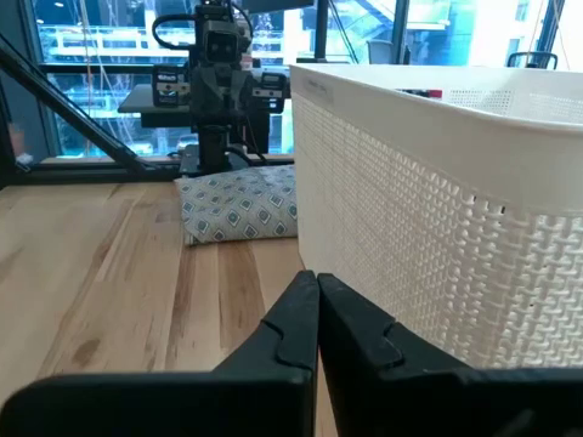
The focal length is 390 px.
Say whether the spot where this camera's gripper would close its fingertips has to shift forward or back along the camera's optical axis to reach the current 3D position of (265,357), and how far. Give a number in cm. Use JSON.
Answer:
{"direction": "back", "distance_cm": 4.8}

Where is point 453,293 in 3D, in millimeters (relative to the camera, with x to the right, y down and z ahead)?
(57, 26, 139)

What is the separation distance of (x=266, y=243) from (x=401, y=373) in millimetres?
453

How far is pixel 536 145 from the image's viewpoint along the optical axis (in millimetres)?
103

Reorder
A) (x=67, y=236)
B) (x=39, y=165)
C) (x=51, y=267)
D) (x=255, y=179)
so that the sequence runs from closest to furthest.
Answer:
(x=51, y=267) < (x=67, y=236) < (x=255, y=179) < (x=39, y=165)

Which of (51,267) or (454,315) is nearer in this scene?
(454,315)

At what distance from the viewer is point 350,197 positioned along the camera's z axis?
0.836 feet

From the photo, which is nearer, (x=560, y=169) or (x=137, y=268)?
(x=560, y=169)

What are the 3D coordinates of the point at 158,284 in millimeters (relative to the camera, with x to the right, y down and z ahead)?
(-141, 70, 410)

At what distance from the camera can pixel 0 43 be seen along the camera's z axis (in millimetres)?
609

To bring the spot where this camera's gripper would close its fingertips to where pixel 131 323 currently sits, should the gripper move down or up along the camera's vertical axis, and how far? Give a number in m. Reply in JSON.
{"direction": "down", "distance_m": 0.076}

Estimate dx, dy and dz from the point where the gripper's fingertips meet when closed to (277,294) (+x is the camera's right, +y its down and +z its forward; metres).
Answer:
(-0.022, 0.059, 0.293)

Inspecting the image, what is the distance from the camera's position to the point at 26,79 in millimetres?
624

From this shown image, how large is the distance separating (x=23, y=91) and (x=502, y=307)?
824 mm

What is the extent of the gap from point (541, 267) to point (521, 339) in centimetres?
2.8

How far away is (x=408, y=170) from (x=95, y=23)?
4.348m

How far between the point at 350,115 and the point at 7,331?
1.113ft

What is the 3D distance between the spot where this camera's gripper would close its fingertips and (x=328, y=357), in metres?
0.025

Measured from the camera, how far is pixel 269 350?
0.063m

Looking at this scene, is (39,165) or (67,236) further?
(39,165)

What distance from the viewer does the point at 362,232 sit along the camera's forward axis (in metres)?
0.237

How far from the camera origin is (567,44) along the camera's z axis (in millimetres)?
3630

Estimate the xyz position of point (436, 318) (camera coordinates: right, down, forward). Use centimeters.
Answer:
(5.5, 3.8, 15.1)

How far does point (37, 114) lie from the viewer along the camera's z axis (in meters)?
0.729

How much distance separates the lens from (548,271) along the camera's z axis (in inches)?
4.61

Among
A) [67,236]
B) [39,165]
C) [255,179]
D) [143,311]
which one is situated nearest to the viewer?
[143,311]

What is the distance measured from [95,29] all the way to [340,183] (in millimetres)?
4251
